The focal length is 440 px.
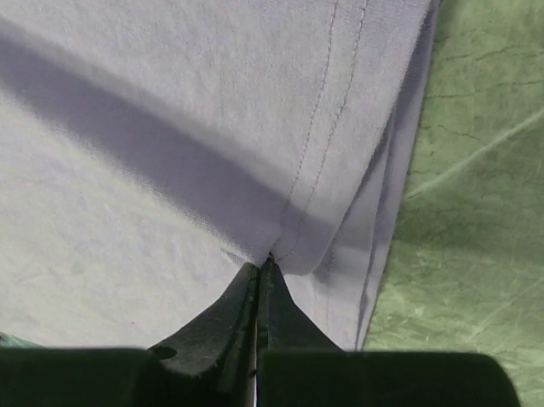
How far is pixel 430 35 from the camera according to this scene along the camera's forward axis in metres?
0.100

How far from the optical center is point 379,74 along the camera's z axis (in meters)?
0.108

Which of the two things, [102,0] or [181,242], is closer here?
[102,0]

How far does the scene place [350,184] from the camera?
0.442 feet

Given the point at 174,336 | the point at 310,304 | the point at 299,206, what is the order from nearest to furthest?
the point at 174,336 < the point at 299,206 < the point at 310,304

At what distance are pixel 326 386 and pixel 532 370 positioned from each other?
0.169 metres

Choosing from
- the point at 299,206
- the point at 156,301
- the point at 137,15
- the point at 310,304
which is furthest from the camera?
the point at 156,301

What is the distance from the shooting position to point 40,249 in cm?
27.0

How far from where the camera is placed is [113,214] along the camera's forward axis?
207 mm

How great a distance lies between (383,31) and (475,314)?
4.23 inches

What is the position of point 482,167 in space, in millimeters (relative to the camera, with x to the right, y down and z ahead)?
(57, -10, 116)

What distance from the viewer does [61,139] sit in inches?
7.16

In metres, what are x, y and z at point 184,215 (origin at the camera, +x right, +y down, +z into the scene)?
(-0.036, 0.005, 0.179)

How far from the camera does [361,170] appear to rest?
130 mm

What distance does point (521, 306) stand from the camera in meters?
0.143

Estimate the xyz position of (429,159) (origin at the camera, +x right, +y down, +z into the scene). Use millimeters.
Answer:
(44, -12, 121)

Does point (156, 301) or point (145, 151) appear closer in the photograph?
point (145, 151)

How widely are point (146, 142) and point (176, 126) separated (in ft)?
0.060

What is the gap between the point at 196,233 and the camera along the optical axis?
0.607 feet

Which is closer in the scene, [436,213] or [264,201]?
[436,213]

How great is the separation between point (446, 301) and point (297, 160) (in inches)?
3.00

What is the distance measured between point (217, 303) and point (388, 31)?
76 mm

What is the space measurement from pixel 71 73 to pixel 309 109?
0.293ft
